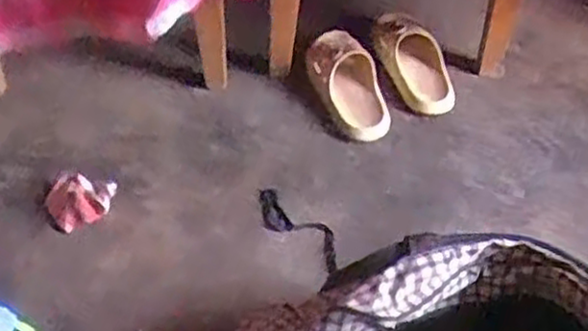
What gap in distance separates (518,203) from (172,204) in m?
0.491

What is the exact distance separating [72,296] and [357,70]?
0.521 metres

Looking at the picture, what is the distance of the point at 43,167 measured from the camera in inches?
43.99

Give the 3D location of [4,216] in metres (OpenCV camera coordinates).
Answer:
(-0.376, 0.067, 0.997)

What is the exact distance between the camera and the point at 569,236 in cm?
105.5

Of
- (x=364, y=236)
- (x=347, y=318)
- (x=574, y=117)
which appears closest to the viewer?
(x=347, y=318)

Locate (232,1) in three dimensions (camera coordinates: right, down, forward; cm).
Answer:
(-8.1, -21.5, 99.7)

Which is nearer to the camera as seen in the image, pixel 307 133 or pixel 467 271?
pixel 467 271

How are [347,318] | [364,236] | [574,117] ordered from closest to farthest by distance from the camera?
[347,318] → [364,236] → [574,117]

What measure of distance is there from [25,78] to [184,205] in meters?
0.309

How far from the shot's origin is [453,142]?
1.162 m

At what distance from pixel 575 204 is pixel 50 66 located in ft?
2.581

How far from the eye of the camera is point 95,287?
0.997m

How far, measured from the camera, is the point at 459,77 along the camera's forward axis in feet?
4.161

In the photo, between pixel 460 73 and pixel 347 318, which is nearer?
pixel 347 318

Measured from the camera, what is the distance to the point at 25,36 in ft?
3.573

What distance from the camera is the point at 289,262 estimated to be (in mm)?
1011

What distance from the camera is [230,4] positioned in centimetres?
101.0

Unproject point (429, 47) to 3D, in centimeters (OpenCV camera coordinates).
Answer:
(22.1, -19.1, 122.4)

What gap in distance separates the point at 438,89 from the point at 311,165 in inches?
10.05

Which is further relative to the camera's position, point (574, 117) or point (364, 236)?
point (574, 117)

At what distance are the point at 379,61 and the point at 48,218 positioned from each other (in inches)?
21.25

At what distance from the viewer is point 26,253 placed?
3.265 feet
